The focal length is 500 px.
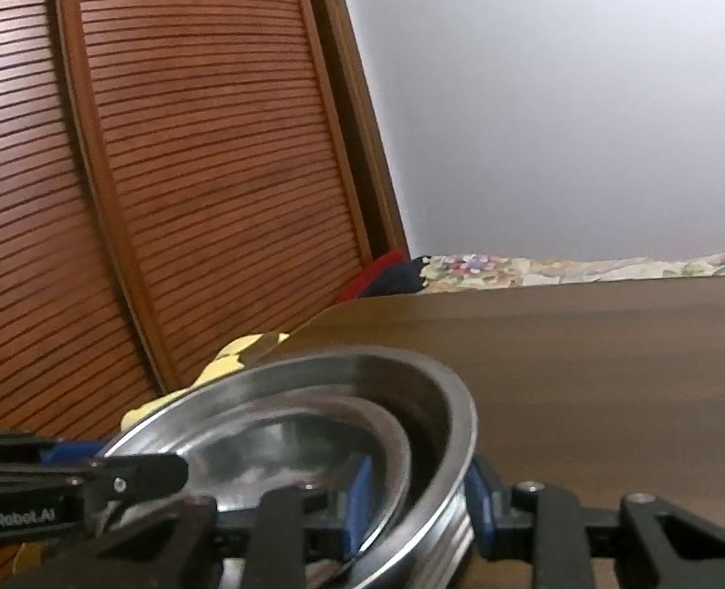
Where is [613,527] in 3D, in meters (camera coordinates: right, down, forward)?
(0.047, 0.044, 0.080)

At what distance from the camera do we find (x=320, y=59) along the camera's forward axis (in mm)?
1281

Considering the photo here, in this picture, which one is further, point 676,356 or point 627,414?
point 676,356

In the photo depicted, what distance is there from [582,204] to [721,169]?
24.83 inches

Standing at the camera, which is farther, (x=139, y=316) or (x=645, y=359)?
(x=139, y=316)

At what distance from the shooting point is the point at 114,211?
83.1 centimetres

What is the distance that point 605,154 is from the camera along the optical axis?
73.26 inches

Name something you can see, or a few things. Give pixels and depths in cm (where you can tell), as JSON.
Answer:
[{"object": "smaller steel bowl", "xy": [279, 444], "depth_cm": 22.1}, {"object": "larger steel bowl", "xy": [457, 444]}]

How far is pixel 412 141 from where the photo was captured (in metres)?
2.348

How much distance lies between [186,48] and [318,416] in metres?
1.013

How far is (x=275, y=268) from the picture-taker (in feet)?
3.850

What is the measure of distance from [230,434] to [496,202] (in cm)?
215.8

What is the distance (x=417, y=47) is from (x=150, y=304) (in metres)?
1.828

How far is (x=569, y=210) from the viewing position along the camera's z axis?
2037 mm

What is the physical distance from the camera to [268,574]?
64mm

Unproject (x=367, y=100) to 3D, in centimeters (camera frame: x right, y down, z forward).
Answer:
(0.8, -93.8, 232.7)

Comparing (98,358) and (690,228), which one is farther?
(690,228)

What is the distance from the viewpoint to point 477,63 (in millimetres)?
2026
